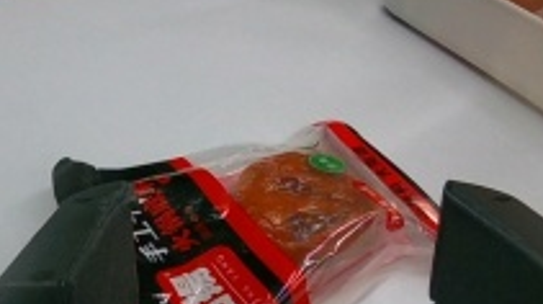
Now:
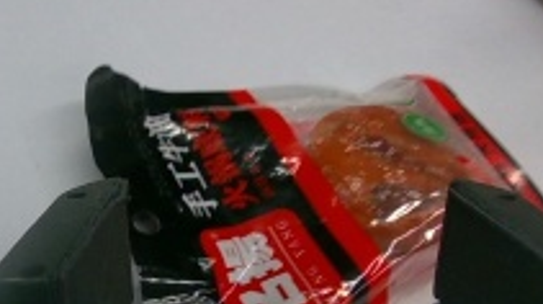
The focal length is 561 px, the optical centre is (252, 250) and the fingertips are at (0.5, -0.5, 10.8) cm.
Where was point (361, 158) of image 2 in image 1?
[278, 196]
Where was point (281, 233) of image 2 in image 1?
[220, 264]
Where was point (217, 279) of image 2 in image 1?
out of view
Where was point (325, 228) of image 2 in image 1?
[253, 255]
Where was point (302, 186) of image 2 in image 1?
[233, 226]
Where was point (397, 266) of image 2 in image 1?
[311, 275]
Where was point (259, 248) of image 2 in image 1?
[204, 278]
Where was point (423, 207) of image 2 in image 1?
[328, 226]
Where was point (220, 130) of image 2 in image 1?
[163, 192]
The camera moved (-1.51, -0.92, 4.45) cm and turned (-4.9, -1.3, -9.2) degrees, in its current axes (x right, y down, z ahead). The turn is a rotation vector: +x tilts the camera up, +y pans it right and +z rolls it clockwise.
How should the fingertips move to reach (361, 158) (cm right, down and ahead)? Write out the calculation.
In image 1: (278, 196)
Lens distortion: small
Corrected for the turn = (278, 196) rotated by (4.9, 1.3, 9.2) degrees = (303, 153)
Disparity in x = 303 - 361 = -58 px
Pixels from centre = 303 - 252 = 51 px
Depth = (focal length * move right - pixels from centre * move ahead) / disparity = (561 * (-1.51) - 51 * 4.45) / (-58) = (-847.11 - 226.95) / (-58) = -1074.06 / (-58) = 18.5 cm
Right of the camera = (x - centre x) * depth / focal length = (361 - 252) * 18.5 / 561 = 3.6 cm
Down from the camera = (y - centre y) * depth / focal length = (158 - 250) * 18.5 / 561 = -3.0 cm
From the fingertips = (right, down, depth) - fingertips = (3.6, -3.0, 18.5) - (0.5, -0.5, 10.8) = (3.1, -2.5, 7.7) cm
Between the fingers? no
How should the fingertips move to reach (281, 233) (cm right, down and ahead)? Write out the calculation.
In image 1: (220, 264)
Lens distortion: small
Corrected for the turn = (220, 264) rotated by (4.9, 1.3, 9.2) degrees = (235, 212)
Disparity in x = 235 - 281 = -46 px
Pixels from centre = 235 - 252 = -17 px
Depth = (focal length * move right - pixels from centre * move ahead) / disparity = (561 * (-1.51) - (-17) * 4.45) / (-46) = (-847.11 - (-75.65)) / (-46) = -771.46 / (-46) = 16.8 cm
Right of the camera = (x - centre x) * depth / focal length = (281 - 252) * 16.8 / 561 = 0.9 cm
Down from the camera = (y - centre y) * depth / focal length = (233 - 250) * 16.8 / 561 = -0.5 cm
From the fingertips = (right, down, depth) - fingertips = (0.9, -0.5, 16.8) - (0.5, -0.5, 10.8) = (0.4, 0.0, 6.0) cm
Between the fingers? no
